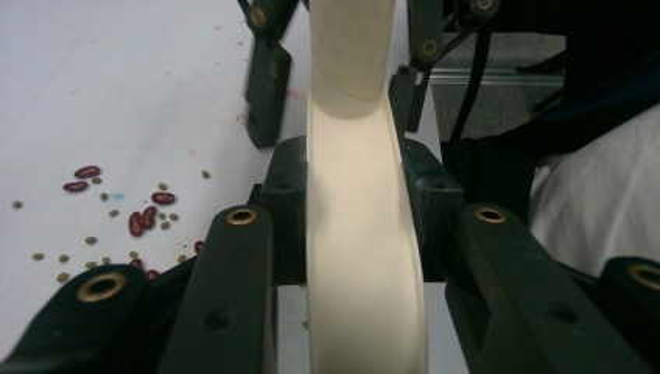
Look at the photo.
[request] Camera-wise, the surface at 455,195 or the surface at 224,83, which is closer?
[reply] surface at 455,195
[request] how far behind the surface at 56,354, depth-wise, is the surface at 126,169? Answer in centimetres. Roughly is fine. Digits only.
[reply] 20
[request] Give the depth of the surface at 442,203 relative to the camera. Answer in centimetres. Roughly is fine. Digits only.
[reply] 8
[request] Give the depth of the surface at 206,203 relative to the camera. Answer in centimetres. Roughly is fine. Digits only.
[reply] 23
[request] distance the surface at 243,33 and the surface at 206,203
Answer in centimetres. Roughly is fine. Digits only.
[reply] 20
[request] In this picture, how far from the camera is the surface at 243,33? Answer in centimetres. Roughly is fine. Digits only.
[reply] 34
